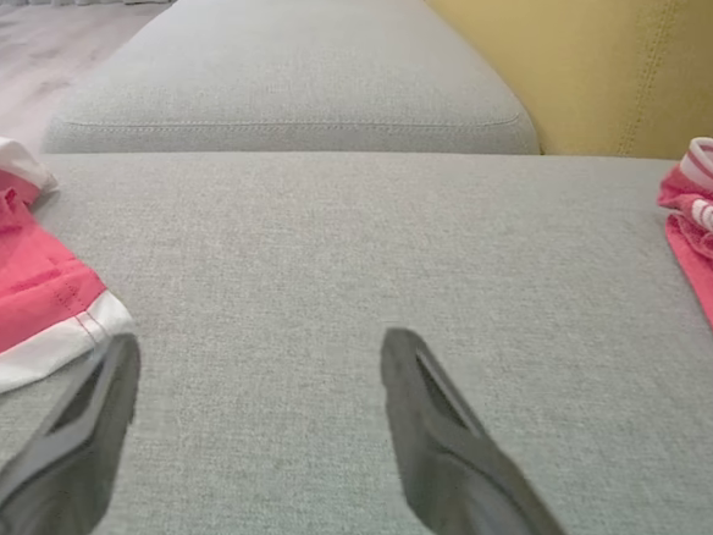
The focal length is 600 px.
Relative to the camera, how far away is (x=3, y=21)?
2.99 metres

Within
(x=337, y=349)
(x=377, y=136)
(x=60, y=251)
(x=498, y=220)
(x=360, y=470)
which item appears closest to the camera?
(x=360, y=470)

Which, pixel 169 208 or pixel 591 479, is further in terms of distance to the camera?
pixel 169 208

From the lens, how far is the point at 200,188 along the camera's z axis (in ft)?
1.18

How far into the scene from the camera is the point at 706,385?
246 millimetres

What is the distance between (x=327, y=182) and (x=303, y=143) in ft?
0.91

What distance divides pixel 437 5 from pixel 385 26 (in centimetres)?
53.9

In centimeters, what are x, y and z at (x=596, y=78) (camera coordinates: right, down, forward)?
(22.7, -18.1, 63.5)

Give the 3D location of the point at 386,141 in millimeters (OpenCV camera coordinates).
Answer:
(28, -130, 648)

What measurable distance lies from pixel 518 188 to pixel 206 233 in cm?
19.6

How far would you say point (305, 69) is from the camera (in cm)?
71.0

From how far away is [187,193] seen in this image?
351mm

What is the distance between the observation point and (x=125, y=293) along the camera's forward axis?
10.08 inches

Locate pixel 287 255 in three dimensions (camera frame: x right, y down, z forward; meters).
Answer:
(-0.034, -0.006, 0.294)

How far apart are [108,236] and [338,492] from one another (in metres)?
0.19

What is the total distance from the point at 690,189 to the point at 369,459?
256mm

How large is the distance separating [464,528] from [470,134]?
62.0 cm

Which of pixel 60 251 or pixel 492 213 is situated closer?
pixel 60 251

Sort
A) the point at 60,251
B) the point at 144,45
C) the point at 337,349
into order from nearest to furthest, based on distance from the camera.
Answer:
1. the point at 337,349
2. the point at 60,251
3. the point at 144,45

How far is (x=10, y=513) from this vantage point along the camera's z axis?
0.210 ft

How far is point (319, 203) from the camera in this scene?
34.9 centimetres

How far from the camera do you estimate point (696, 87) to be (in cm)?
58.2

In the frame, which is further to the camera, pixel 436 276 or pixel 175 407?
pixel 436 276
